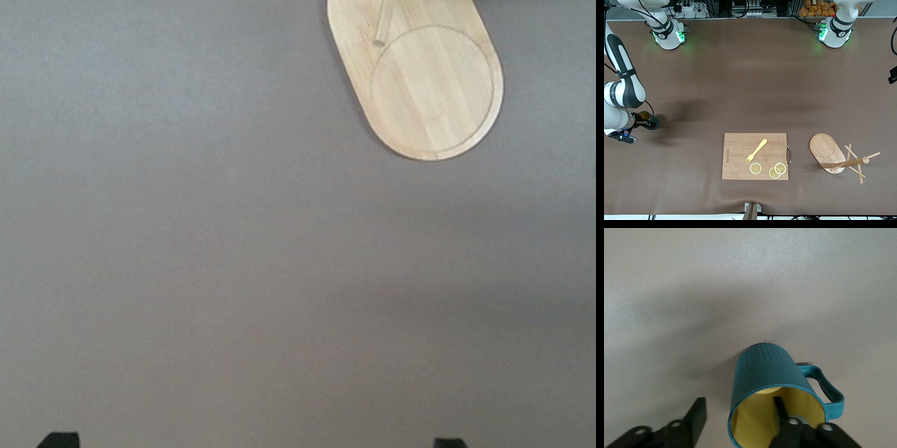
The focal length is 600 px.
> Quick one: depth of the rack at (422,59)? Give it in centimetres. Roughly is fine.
58 centimetres.
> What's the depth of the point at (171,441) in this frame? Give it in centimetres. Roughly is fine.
66 centimetres from the camera.
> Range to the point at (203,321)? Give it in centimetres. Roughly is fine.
Depth: 63 centimetres.
